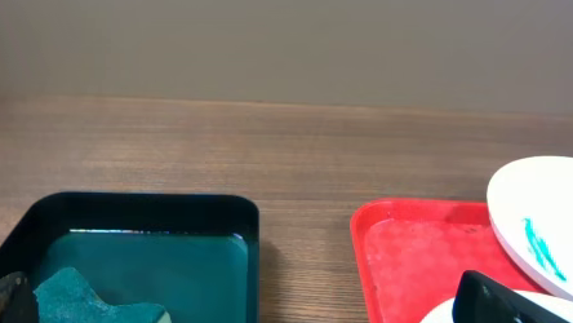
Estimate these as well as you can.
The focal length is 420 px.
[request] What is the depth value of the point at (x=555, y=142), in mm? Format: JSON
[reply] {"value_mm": 549}
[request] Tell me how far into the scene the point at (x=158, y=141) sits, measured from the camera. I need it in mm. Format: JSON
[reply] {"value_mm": 501}
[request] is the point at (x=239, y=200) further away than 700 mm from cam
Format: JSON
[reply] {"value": false}
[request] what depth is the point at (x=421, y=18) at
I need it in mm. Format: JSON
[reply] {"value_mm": 547}
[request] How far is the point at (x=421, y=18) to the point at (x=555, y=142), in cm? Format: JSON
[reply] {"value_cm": 22.6}
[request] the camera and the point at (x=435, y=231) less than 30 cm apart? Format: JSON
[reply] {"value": false}
